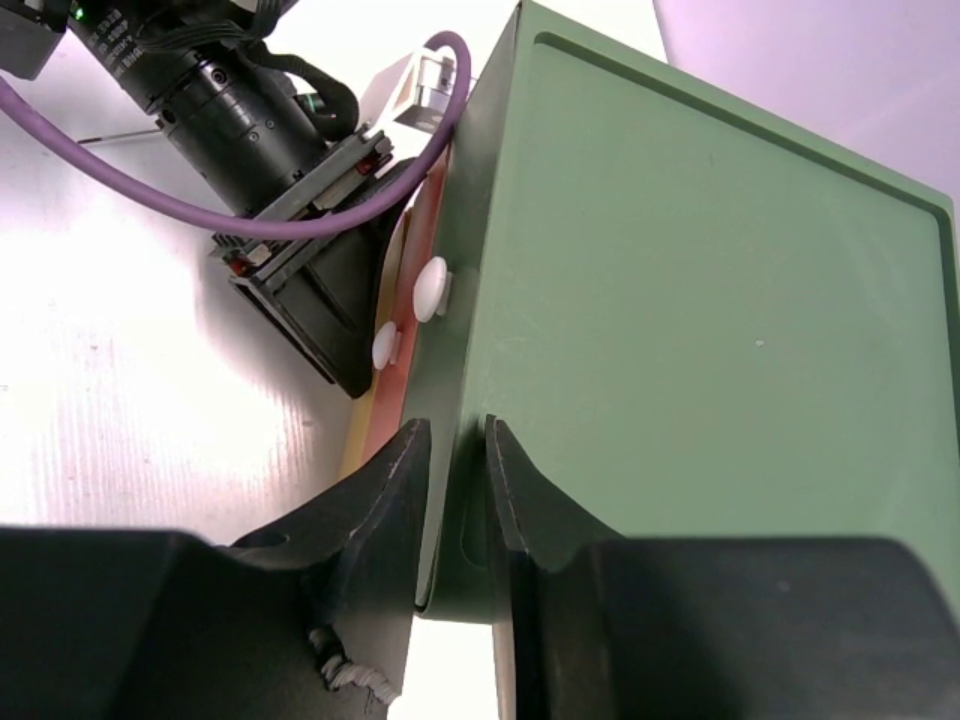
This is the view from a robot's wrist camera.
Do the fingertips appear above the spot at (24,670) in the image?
Yes.
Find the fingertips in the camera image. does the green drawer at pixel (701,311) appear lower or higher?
Higher.
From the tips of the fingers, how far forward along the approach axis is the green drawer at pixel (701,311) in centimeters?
5.1 cm.
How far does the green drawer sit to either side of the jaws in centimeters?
7.6 cm right.
